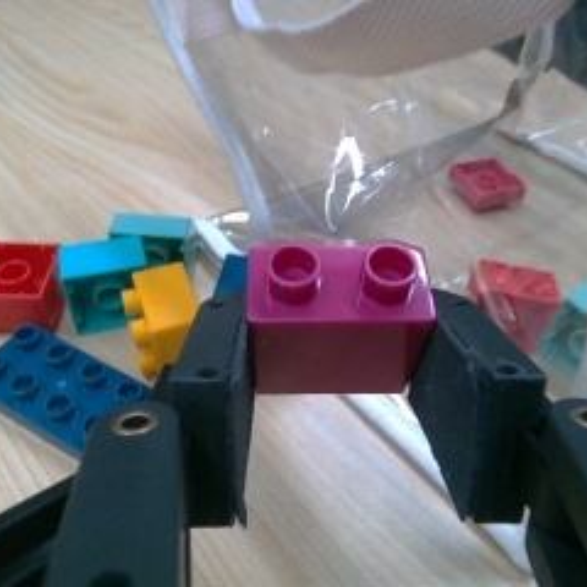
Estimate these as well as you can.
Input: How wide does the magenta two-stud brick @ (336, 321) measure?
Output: approximately 3.1 centimeters
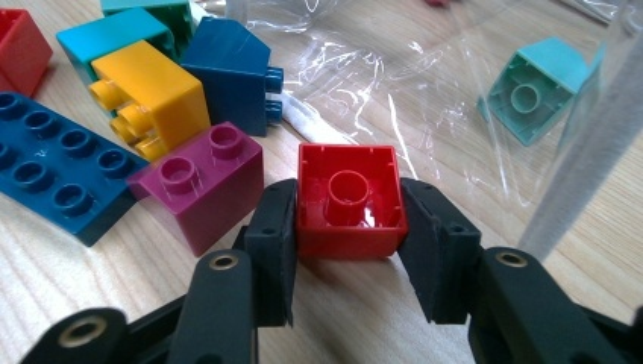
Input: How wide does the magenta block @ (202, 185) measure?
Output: approximately 3.2 centimeters
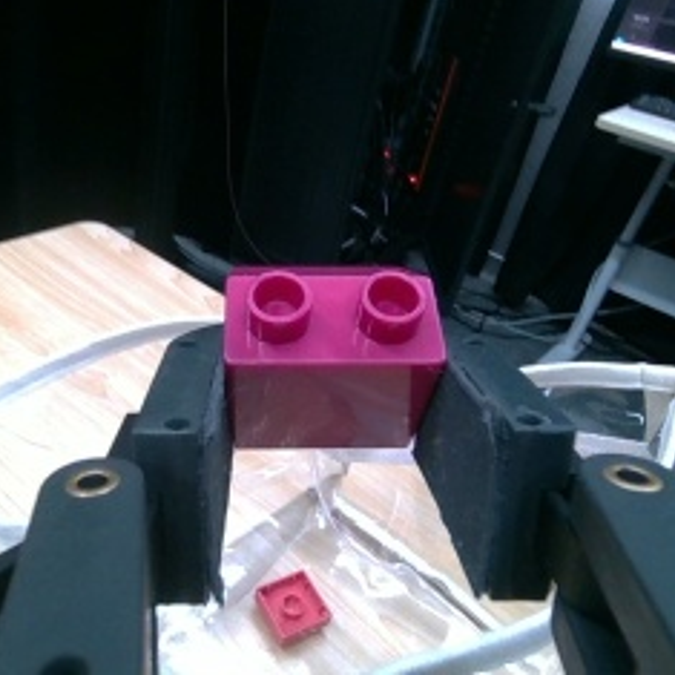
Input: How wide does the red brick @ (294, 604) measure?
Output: approximately 3.4 centimeters
